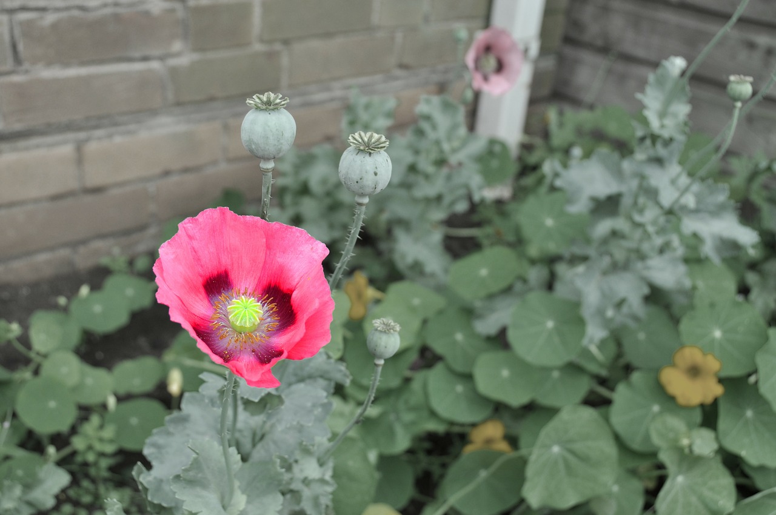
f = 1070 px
the pink poppy flower at 247,291 - width	10 cm
the pink poppy flower at 247,291 depth	73 cm
width of the green poppy seed pod at 365,165	3 cm
